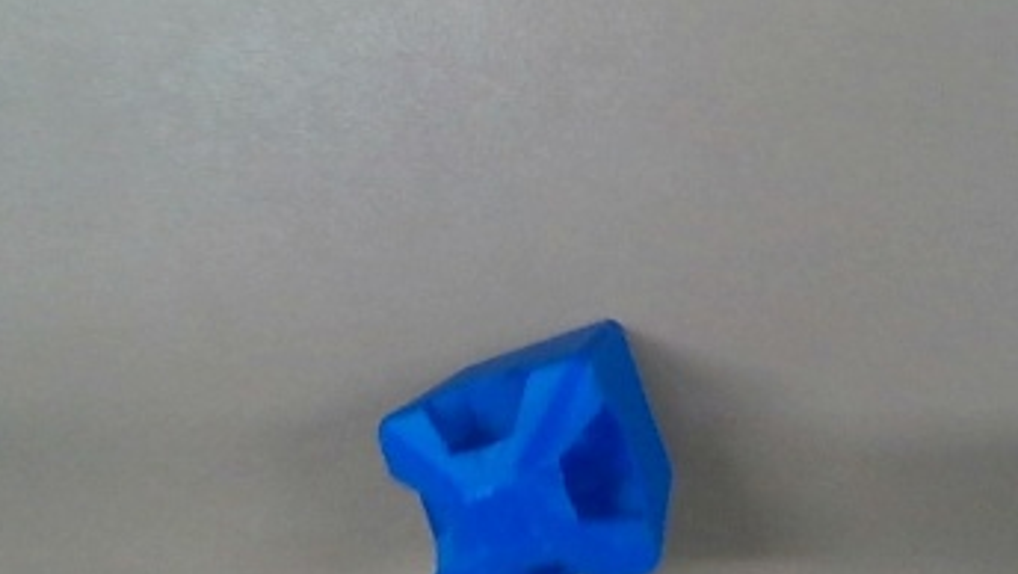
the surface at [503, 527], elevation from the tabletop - 3.4 inches
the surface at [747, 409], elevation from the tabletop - 0.0 inches
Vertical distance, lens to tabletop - 11.9 inches
